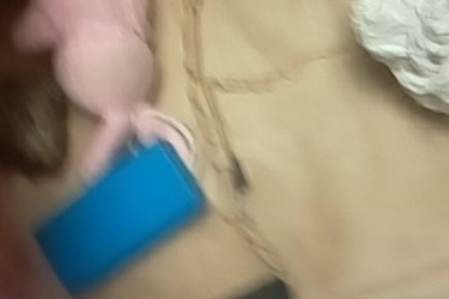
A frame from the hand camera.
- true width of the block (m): 0.03
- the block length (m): 0.06
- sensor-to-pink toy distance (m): 0.19
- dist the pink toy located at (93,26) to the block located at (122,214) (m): 0.07
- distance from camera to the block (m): 0.20
